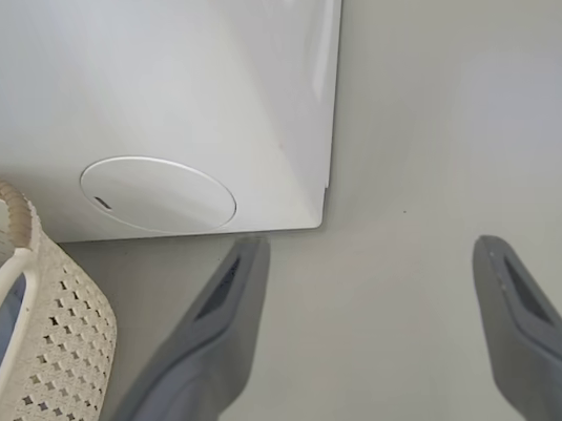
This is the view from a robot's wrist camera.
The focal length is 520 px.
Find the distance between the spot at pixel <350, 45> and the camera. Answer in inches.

20.6

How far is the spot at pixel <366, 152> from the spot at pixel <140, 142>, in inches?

7.9

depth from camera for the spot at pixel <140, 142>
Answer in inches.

12.9

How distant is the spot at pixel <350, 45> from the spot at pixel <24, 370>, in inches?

15.5

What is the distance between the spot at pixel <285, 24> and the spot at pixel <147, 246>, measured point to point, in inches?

9.2

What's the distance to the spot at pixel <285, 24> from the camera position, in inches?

12.4

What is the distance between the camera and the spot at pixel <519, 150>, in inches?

16.0

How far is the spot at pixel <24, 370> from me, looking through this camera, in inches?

12.1

